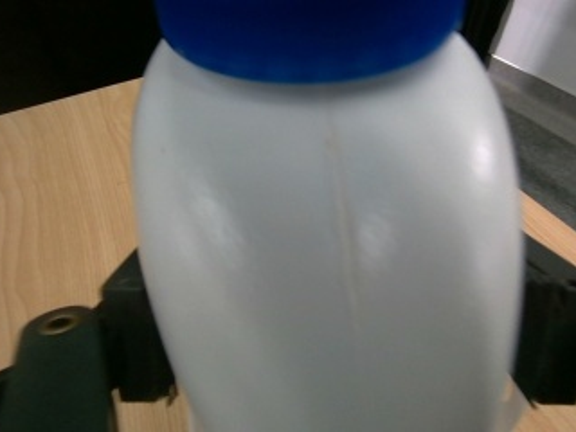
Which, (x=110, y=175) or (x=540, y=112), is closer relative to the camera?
(x=110, y=175)

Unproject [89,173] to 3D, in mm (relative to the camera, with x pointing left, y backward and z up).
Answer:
(181, -358, 38)

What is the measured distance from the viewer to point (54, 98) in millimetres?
1130

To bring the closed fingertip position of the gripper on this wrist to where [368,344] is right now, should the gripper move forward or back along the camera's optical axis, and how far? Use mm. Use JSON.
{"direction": "back", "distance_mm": 56}

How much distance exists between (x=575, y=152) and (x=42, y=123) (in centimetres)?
143.6

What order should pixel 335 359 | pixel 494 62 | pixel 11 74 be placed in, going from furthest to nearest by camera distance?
pixel 494 62
pixel 11 74
pixel 335 359

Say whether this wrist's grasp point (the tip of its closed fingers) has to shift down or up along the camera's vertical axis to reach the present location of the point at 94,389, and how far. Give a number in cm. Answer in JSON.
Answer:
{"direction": "down", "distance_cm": 1.6}

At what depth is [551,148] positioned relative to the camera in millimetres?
1247

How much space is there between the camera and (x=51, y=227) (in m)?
0.316

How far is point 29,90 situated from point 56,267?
1036 millimetres

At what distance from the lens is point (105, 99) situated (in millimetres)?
443

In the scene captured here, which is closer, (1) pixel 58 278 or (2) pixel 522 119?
(1) pixel 58 278

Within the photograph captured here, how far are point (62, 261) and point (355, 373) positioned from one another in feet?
0.963

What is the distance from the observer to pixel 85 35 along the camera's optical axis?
108.1 cm

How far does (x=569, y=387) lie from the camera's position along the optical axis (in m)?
0.071

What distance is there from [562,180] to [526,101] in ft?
1.392

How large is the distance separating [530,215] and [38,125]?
47.5 centimetres

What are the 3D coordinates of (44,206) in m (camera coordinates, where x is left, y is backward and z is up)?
(0.205, -0.332, 0.008)

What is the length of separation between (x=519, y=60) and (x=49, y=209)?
1669mm

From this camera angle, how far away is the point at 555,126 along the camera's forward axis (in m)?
1.321

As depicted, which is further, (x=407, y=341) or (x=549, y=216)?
(x=549, y=216)

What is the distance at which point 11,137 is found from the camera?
403mm

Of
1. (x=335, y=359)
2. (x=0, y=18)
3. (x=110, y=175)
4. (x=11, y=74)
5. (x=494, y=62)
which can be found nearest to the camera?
(x=335, y=359)

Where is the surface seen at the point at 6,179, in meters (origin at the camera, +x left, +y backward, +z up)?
(0.256, -0.359, 0.034)

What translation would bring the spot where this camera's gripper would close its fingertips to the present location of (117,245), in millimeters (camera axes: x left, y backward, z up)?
(140, -186, -16)

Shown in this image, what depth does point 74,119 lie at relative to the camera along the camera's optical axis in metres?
0.420

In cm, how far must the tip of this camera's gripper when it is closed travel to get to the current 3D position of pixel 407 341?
5.7
